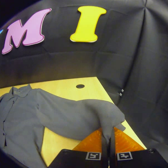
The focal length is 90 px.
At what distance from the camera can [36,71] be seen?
1.981ft

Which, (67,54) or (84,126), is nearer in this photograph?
(84,126)

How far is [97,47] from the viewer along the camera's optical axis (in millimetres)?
571

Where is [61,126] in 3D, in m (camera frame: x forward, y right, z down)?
(0.215, -0.070, 0.128)

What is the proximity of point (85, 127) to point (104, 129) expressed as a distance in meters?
0.095

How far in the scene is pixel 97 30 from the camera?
0.484 metres

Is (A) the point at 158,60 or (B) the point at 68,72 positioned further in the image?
(B) the point at 68,72

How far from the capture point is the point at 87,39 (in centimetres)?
51.5

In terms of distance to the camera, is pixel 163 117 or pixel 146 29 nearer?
pixel 163 117

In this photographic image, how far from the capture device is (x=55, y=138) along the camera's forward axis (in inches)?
9.70

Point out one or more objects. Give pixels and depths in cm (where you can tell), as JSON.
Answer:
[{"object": "grey shirt", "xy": [13, 119]}, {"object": "wooden table", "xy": [68, 87], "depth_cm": 59.3}]

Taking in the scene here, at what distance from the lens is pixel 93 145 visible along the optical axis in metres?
0.073

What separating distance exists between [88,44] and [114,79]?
1.322 ft

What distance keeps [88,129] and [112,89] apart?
2.110 ft

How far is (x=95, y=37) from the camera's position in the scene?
51.0cm

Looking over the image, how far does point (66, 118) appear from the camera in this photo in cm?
23.4

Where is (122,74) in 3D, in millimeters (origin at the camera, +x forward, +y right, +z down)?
(704, 322, -95)

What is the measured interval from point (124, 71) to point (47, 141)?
0.746 metres
